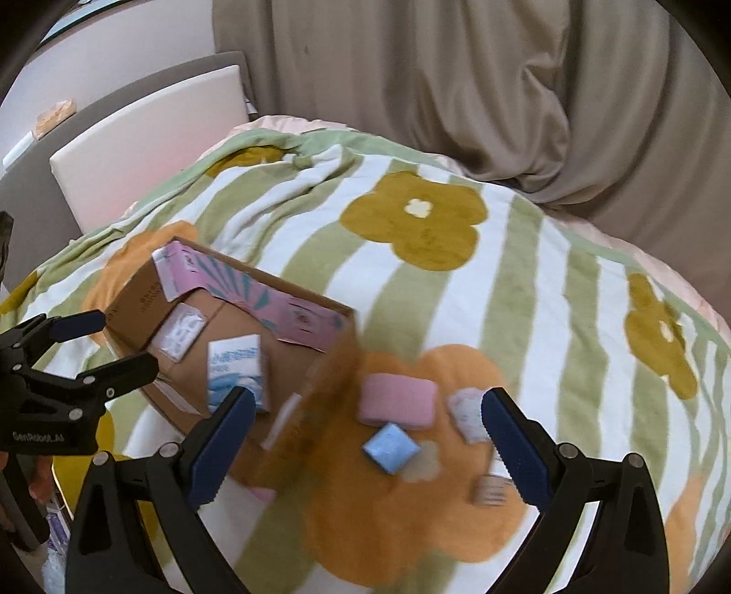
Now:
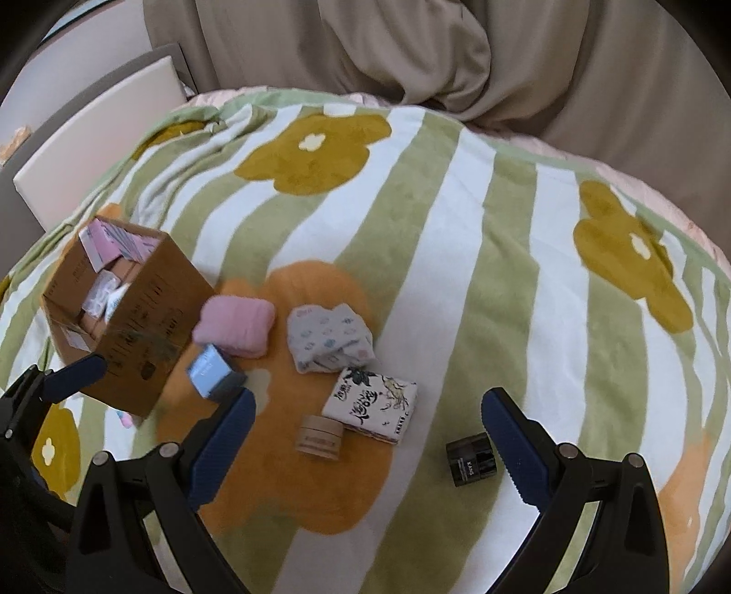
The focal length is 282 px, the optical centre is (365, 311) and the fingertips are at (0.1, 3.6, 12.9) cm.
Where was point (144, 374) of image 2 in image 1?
[303, 450]
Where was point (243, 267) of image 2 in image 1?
[393, 343]
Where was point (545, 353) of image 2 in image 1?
[609, 420]
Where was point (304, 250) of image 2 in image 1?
[450, 333]
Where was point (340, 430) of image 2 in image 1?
[504, 484]
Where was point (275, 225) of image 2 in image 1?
[417, 302]
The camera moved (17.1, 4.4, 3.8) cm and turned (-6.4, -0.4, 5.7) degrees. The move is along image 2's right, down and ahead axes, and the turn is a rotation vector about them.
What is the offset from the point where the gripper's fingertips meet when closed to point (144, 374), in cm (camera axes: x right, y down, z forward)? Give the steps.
In image 1: (303, 450)
Lens distortion: too large to triangulate
Depth by eye ≈ 20.6 cm
Right of the camera ≈ -21.4 cm
Down from the camera ≈ 6.1 cm
Offset = (right, down, depth) − fingertips = (-21.4, 6.1, 20.6) − (0.1, 3.6, 12.9) = (-21.5, 2.5, 7.7) cm
Between the fingers? no
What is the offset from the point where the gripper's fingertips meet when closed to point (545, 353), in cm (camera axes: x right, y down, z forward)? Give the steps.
In image 1: (609, 420)
Lens distortion: too large to triangulate
Depth by eye ≈ 21.6 cm
Right of the camera ≈ 16.4 cm
Down from the camera ≈ 3.8 cm
Offset = (right, down, depth) − fingertips = (16.4, 3.8, 21.6) − (0.1, 3.6, 12.9) = (16.3, 0.2, 8.7) cm
Between the fingers? no
